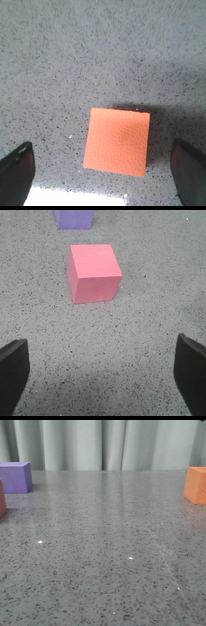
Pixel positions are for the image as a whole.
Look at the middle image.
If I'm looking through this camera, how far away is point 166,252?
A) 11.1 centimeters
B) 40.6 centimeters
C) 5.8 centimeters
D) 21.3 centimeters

B

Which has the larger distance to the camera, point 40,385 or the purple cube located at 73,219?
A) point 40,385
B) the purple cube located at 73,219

B

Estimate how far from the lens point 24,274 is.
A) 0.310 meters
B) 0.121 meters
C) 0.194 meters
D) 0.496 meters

A

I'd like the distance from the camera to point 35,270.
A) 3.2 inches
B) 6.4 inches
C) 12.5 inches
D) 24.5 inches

C

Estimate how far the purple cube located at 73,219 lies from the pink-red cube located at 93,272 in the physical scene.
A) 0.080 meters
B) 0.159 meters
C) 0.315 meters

B

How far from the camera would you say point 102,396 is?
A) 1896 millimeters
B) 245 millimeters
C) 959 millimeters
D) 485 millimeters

B

